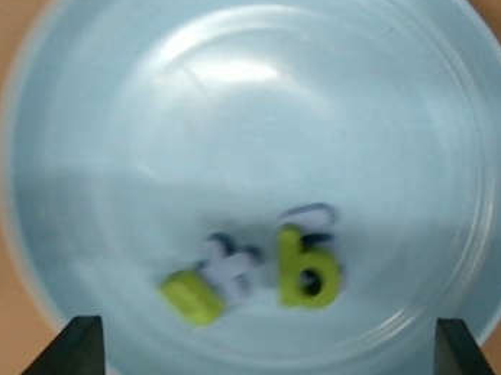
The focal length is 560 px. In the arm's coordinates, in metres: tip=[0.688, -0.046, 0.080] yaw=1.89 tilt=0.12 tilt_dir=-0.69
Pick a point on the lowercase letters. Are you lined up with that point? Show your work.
Lowercase letters: pixel (290, 278)
Spot straight below the gripper: (291, 278)
Gap right in the picture ≈ -0.001 m
Gap up in the picture ≈ 0.000 m
Picture right, in the arm's axes = (cos(yaw), sin(yaw)) = (cos(1.89), sin(1.89)) = (-0.314, 0.949)
Picture up, in the arm's axes = (-sin(yaw), cos(yaw)) = (-0.949, -0.314)
Move = gap right × picture right + gap up × picture up = -0.001 × (-0.314, 0.949) + 0.000 × (-0.949, -0.314) = (0.000, -0.001) m
New position = tip + move = (0.688, -0.046) + (0.000, -0.001) = (0.688, -0.047) m
Length of the move = √(0.000² + (-0.001)²) = 0.001 m
Lined up (within 0.02 m)? 0.001 < 0.02, so yes
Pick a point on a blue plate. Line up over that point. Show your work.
Blue plate: pixel (126, 74)
Spot straight below the gripper: (291, 278)
Gap right in the picture ≈ -0.066 m
Gap up in the picture ≈ 0.079 m
Picture right, in the arm's axes = (cos(yaw), sin(yaw)) = (cos(1.89), sin(1.89)) = (-0.314, 0.949)
Picture up, in the arm's axes = (-sin(yaw), cos(yaw)) = (-0.949, -0.314)
Move = gap right × picture right + gap up × picture up = -0.066 × (-0.314, 0.949) + 0.079 × (-0.949, -0.314) = (-0.054, -0.087) m
New position = tip + move = (0.688, -0.046) + (-0.054, -0.087) = (0.634, -0.133) m
Length of the move = √((-0.054)² + (-0.087)²) = 0.102 m
Lined up before the move (within 0.02 m)? 0.102 ≥ 0.02, so no
